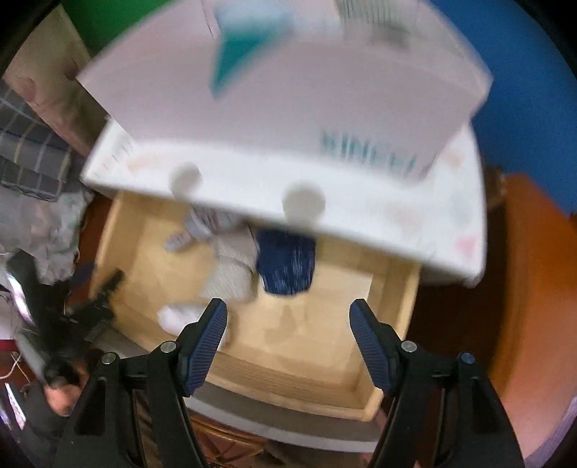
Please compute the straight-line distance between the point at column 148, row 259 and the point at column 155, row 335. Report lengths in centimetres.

13.3

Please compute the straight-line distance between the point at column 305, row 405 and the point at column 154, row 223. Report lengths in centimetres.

34.2

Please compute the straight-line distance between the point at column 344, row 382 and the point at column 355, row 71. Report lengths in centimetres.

32.8

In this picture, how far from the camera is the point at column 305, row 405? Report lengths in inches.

7.3

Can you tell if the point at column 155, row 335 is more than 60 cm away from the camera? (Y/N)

N

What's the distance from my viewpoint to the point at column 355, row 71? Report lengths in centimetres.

7.6

